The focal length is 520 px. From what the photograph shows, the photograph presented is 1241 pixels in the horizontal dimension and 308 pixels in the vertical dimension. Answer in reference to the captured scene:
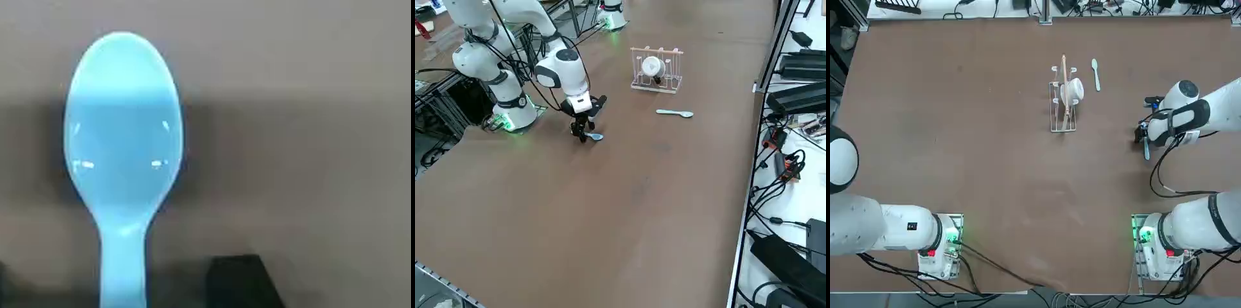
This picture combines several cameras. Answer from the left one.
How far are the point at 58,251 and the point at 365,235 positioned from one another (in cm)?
9.0

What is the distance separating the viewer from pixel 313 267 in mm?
161

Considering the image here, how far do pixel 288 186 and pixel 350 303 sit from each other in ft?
0.137

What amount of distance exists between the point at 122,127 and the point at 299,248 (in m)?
0.064

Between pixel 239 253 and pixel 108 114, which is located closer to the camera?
pixel 108 114

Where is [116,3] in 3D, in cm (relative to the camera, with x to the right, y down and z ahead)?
(-2.4, -4.0, 13.5)

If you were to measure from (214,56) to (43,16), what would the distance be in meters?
0.047

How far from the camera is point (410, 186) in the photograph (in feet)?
0.518

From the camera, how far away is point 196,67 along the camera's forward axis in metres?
0.142

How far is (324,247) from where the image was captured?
0.523ft

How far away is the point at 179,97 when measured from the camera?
143 millimetres

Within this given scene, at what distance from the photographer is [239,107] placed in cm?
14.6

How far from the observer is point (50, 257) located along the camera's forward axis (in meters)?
0.151

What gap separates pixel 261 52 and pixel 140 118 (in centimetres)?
3.8

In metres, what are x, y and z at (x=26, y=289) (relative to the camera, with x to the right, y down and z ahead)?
(-0.053, 0.040, 0.153)

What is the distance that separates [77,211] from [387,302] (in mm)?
96

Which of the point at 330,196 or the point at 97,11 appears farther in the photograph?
the point at 330,196

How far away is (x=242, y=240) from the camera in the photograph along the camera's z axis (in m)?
0.156

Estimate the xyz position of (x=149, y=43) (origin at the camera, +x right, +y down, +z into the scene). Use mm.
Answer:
(-15, -29, 136)

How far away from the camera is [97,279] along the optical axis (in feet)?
0.505
